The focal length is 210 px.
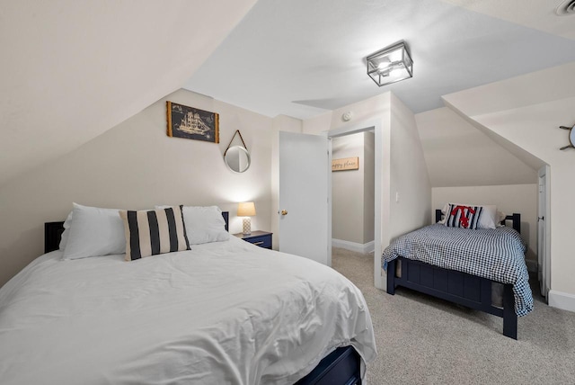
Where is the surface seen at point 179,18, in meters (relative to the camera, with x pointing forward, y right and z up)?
(0.95, -0.48, 0.77)

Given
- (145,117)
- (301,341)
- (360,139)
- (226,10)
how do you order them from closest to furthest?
1. (301,341)
2. (226,10)
3. (145,117)
4. (360,139)

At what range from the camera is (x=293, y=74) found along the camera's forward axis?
2.20m

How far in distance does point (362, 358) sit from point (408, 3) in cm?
219

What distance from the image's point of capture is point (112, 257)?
63.8 inches

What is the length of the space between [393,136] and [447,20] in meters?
1.30

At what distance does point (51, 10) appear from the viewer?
44 centimetres

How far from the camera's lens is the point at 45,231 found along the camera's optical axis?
72.2 inches

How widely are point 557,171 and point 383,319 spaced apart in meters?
2.30

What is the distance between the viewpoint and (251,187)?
3.15 m

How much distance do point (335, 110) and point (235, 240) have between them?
236 centimetres

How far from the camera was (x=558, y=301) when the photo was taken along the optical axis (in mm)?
2131

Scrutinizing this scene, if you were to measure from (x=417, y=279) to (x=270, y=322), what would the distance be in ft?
6.90

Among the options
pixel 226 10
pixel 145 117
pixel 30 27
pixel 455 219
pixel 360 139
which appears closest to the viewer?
pixel 30 27

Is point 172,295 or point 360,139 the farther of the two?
point 360,139

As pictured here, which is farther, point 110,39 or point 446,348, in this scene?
point 446,348

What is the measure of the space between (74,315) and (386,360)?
1848 mm

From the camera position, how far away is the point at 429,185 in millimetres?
4000

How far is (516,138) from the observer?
2322 mm

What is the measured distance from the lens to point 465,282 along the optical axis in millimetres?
2016

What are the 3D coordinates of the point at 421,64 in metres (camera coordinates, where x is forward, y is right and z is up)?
(2.04, 1.28, 1.22)

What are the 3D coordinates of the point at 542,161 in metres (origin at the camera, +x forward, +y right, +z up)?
(2.25, 2.67, 0.33)

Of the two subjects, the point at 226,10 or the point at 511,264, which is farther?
the point at 511,264
